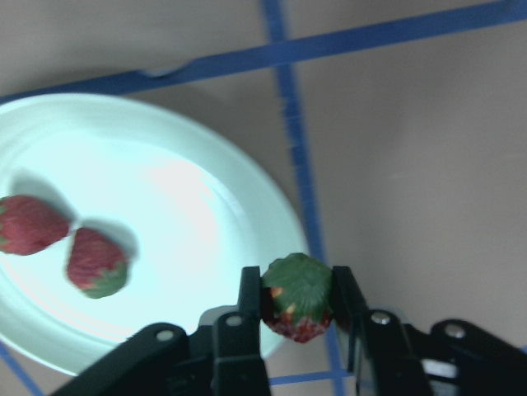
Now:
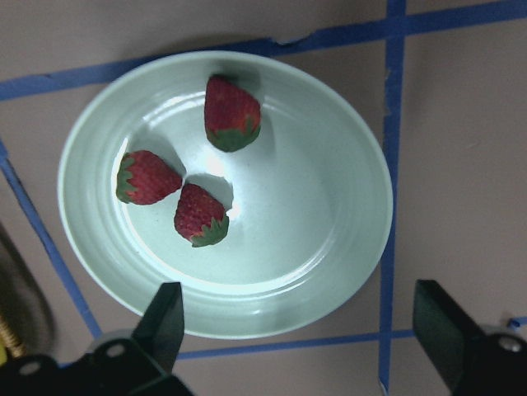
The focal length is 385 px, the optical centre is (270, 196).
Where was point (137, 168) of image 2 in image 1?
[8, 218]
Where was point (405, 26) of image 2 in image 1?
[292, 52]
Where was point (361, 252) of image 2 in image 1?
hidden
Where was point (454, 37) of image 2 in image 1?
[349, 61]
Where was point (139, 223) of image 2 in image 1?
[38, 269]
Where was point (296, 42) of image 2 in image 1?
[172, 74]
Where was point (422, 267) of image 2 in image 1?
hidden
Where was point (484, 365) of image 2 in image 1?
on the gripper
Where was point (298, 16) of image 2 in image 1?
[168, 46]
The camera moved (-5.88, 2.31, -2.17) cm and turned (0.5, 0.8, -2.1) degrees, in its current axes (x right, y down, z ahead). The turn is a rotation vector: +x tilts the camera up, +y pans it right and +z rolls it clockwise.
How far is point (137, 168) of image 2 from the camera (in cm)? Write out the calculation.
In image 1: (8, 218)
Lens distortion: small
Without the rotation = (8, 218) rotated by (-0.5, -0.8, 2.1) degrees = (-1, 212)
Parallax in x = -1 - 137 = -138 px
Pixels from centre = -1 - 270 = -271 px
Depth = (focal length * move right - pixels from centre * move ahead) / parallax = (385 * (-5.88) - (-271) * (-2.17)) / (-138) = (-2263.8 - 588.07) / (-138) = -2851.87 / (-138) = 20.7 cm
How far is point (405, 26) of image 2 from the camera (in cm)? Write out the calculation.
In image 1: (292, 52)
Lens distortion: small
Without the rotation = (292, 52) rotated by (-0.5, -0.8, 2.1) degrees = (292, 57)
Parallax in x = 292 - 405 = -113 px
Pixels from centre = 292 - 270 = 22 px
Depth = (focal length * move right - pixels from centre * move ahead) / parallax = (385 * (-5.88) - 22 * (-2.17)) / (-113) = (-2263.8 - (-47.74)) / (-113) = -2216.06 / (-113) = 19.6 cm
